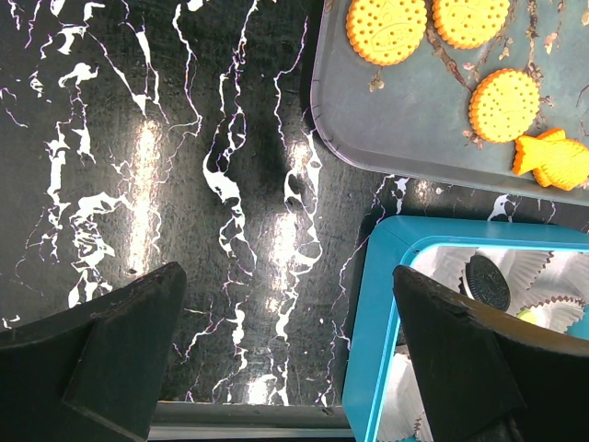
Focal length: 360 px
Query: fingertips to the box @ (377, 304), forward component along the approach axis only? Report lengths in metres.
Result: Roughly 0.036 m.
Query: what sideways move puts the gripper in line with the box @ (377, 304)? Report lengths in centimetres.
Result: Something like 5.8 cm right.
